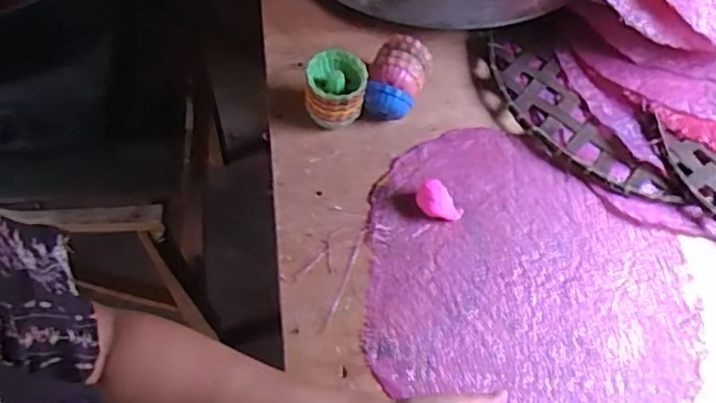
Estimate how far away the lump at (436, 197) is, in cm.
61.2
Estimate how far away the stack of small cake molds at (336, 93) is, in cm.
64.7
